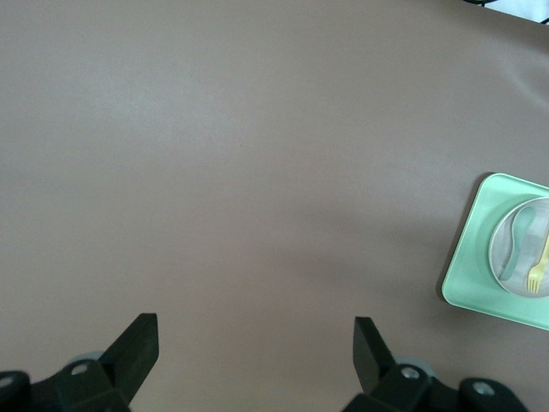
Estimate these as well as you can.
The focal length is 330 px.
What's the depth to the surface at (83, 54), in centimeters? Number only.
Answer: 55.5
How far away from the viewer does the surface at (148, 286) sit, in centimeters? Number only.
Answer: 61.8
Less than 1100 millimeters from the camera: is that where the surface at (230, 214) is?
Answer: yep
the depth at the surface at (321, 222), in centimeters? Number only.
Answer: 61.8
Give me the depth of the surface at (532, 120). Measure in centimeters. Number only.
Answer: 61.3
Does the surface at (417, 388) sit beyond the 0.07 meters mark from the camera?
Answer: yep
